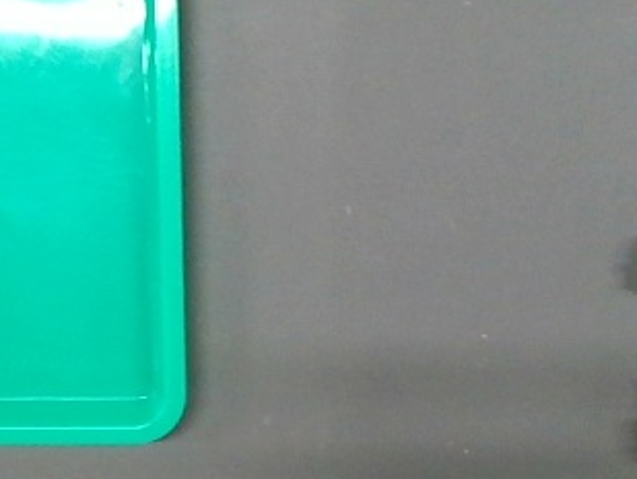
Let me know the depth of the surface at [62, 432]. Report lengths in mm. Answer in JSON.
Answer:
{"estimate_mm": 532}
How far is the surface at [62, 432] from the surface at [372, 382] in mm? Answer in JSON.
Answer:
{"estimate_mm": 221}
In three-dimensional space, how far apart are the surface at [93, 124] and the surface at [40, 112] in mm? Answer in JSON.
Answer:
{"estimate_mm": 36}
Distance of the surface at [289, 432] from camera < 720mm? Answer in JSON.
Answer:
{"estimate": true}
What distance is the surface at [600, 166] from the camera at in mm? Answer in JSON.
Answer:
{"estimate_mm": 566}
